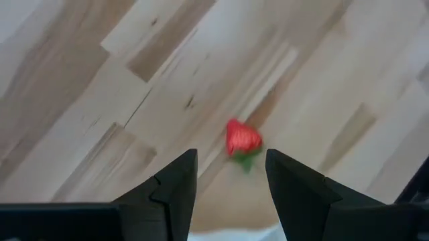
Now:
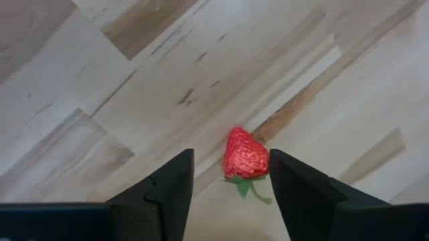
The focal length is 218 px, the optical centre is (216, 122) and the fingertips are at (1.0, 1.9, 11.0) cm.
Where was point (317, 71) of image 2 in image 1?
[282, 69]
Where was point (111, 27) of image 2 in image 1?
[132, 63]
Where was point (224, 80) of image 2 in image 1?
[216, 85]
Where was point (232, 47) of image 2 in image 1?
[216, 61]
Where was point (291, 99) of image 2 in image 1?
[269, 92]
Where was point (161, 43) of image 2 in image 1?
[167, 66]
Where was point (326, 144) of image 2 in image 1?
[307, 124]
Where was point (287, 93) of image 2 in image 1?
[264, 88]
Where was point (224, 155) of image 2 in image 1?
[225, 141]
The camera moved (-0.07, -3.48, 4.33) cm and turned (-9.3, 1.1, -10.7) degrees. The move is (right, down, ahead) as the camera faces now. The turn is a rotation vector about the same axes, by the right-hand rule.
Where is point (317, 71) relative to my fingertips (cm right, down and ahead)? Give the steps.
Match in image 1: (282, 69)
Lens distortion: small
With the camera's turn undone = (282, 69) rotated by (9.3, -1.1, 10.7) degrees = (293, 44)
Disparity in y = 44 - 71 = -27 px
Pixels from centre = 44 - 122 = -78 px
Depth = (focal length * move down - pixels from centre * move ahead) / disparity = (218 * (-3.48) - (-78) * 4.33) / (-27) = (-758.64 - (-337.74)) / (-27) = -420.9 / (-27) = 15.6 cm
Right of the camera = (x - centre x) * depth / focal length = (317 - 216) * 15.6 / 218 = 7.2 cm
Down from the camera = (y - centre y) * depth / focal length = (71 - 122) * 15.6 / 218 = -3.6 cm
From the fingertips = (right, down, depth) - fingertips = (7.2, -3.6, 15.6) - (1.0, 1.9, 11.0) = (6.2, -5.5, 4.6) cm
Between the fingers? no
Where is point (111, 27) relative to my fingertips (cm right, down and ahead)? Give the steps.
Match in image 1: (132, 63)
Lens distortion: small
With the camera's turn undone = (132, 63) rotated by (9.3, -1.1, 10.7) degrees = (138, 6)
Disparity in x = 138 - 111 = 27 px
Pixels from centre = 138 - 216 = -78 px
Depth = (focal length * move right - pixels from centre * move ahead) / disparity = (218 * (-0.07) - (-78) * 4.33) / 27 = (-15.26 - (-337.74)) / 27 = 322.48 / 27 = 11.9 cm
Right of the camera = (x - centre x) * depth / focal length = (111 - 216) * 11.9 / 218 = -5.7 cm
Down from the camera = (y - centre y) * depth / focal length = (27 - 122) * 11.9 / 218 = -5.2 cm
From the fingertips = (right, down, depth) - fingertips = (-5.7, -5.2, 11.9) - (1.0, 1.9, 11.0) = (-6.7, -7.1, 0.9) cm
Between the fingers? no
